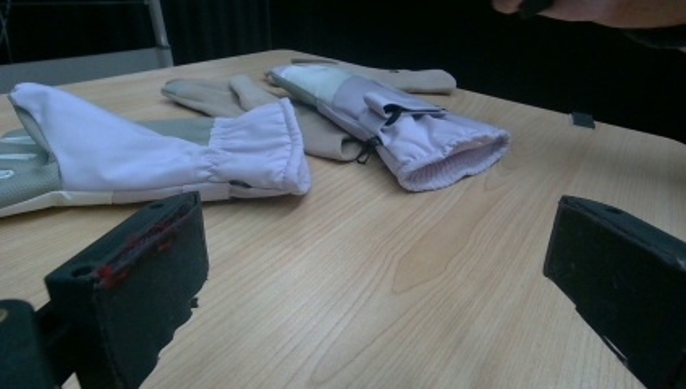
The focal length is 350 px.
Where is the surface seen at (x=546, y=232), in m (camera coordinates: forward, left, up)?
(0.218, -0.127, -0.023)

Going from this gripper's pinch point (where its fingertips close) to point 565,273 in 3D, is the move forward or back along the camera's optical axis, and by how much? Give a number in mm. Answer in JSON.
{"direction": "back", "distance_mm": 32}

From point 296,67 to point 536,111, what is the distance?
0.28 m

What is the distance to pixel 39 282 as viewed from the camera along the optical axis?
0.544 feet

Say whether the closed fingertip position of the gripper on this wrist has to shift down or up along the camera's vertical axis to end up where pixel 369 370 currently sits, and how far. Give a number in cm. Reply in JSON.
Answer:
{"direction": "down", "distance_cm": 6.2}

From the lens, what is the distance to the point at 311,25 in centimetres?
74.1

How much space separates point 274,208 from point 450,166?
132 millimetres

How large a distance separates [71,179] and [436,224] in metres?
0.22

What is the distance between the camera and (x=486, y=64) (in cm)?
51.9

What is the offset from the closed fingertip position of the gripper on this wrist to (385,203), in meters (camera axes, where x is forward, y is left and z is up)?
(0.124, -0.019, 0.002)

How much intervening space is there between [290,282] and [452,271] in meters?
0.09

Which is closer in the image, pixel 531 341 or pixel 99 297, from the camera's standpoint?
pixel 99 297

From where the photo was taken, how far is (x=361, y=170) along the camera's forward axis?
0.897 feet

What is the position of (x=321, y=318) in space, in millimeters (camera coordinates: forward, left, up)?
(157, 10, -55)

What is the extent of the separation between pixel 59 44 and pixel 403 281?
5.299 ft

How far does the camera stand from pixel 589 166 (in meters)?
0.30

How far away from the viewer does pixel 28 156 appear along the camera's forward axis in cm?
21.8

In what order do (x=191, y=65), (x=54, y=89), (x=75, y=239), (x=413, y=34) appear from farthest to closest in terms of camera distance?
(x=413, y=34), (x=191, y=65), (x=54, y=89), (x=75, y=239)

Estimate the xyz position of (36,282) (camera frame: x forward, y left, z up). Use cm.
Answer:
(16.6, 14.6, -4.2)

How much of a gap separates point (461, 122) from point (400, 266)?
137 mm

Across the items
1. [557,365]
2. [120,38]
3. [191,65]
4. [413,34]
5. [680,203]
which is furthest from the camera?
[120,38]

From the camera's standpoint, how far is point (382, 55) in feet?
2.10

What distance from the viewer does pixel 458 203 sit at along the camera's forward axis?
242 millimetres

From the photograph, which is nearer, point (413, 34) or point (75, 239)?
point (75, 239)

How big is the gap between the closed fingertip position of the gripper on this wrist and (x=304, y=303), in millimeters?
71

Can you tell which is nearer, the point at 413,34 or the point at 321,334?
the point at 321,334

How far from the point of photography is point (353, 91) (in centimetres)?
30.1
